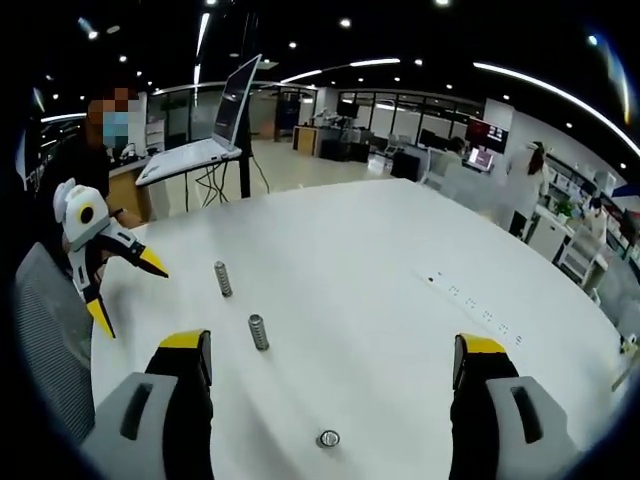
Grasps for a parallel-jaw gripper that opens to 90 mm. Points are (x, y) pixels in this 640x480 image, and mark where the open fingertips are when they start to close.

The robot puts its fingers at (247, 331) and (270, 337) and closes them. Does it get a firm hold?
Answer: Yes

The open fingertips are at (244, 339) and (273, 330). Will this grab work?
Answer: Yes

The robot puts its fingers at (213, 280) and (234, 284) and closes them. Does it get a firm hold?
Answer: Yes

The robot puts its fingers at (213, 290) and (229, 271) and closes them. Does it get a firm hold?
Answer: Yes

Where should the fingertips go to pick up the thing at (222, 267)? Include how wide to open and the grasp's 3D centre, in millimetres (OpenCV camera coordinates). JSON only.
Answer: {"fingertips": [[210, 292], [237, 271]], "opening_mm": 54, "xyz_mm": [-145, 52, 265]}

